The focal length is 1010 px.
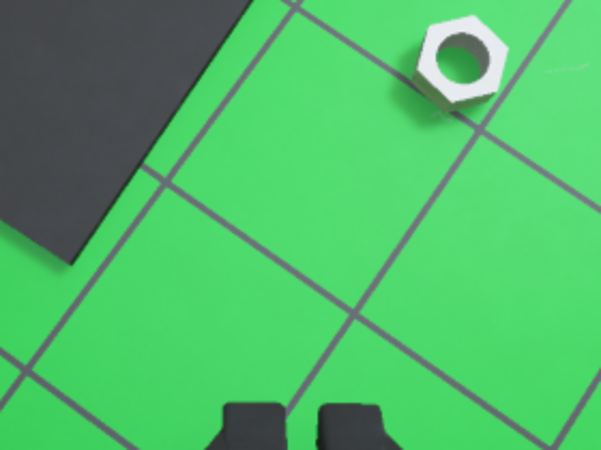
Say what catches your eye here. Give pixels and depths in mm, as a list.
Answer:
- nut [471,41]: 163 mm

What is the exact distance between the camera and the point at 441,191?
0.162 m

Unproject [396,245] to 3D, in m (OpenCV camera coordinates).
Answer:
(0.015, 0.003, 0.161)

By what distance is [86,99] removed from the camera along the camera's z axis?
15.8cm

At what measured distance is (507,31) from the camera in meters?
0.167

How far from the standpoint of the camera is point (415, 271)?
160mm

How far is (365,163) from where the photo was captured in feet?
0.533

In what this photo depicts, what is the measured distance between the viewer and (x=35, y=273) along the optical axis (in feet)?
0.514

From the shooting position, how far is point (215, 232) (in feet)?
0.523

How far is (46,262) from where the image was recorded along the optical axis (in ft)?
0.515

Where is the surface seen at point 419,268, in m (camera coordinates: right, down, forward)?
(0.019, 0.007, 0.160)
